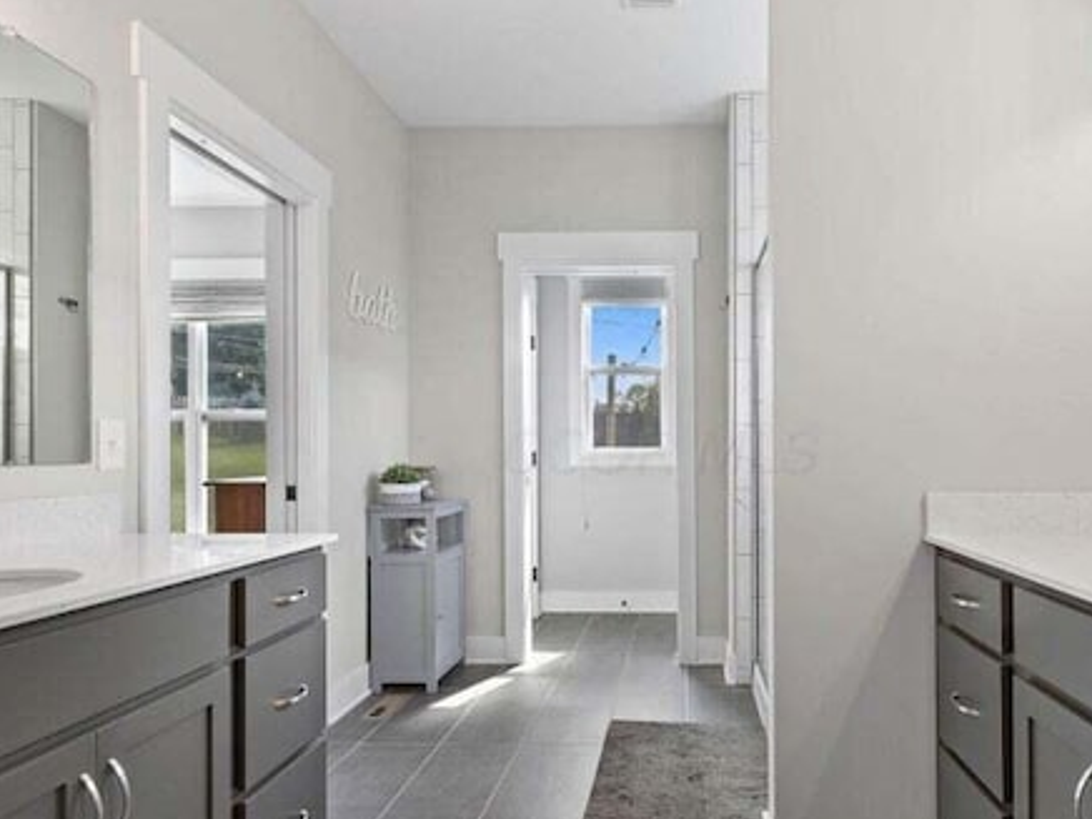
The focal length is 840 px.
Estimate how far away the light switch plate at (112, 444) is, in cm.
200.2
